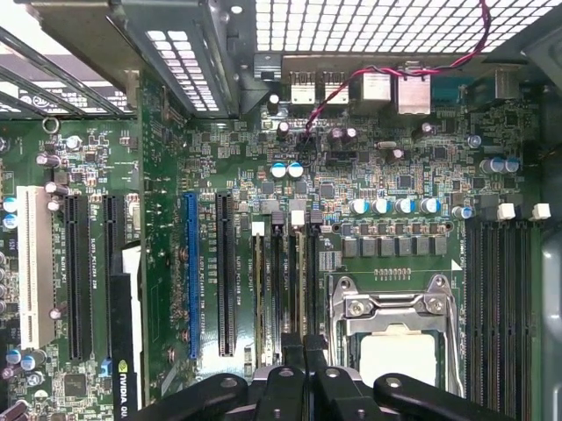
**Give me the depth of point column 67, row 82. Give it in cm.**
around 14.5 centimetres

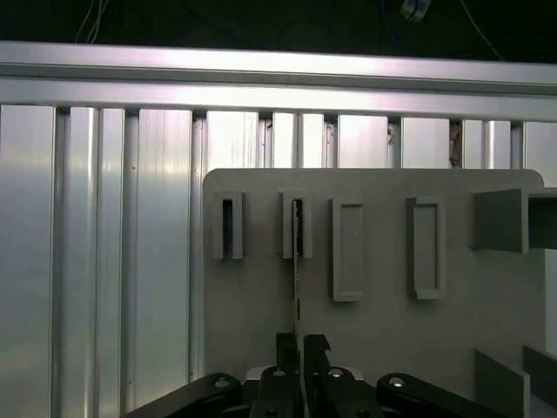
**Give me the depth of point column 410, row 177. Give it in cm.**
around 20.5 centimetres

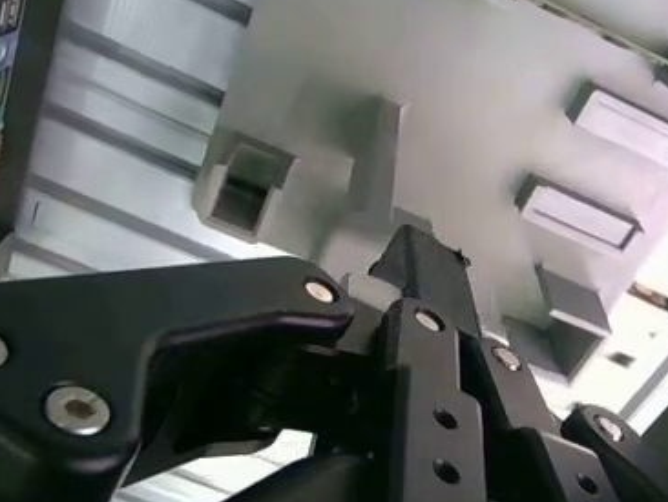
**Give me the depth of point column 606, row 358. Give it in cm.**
around 38.9 centimetres

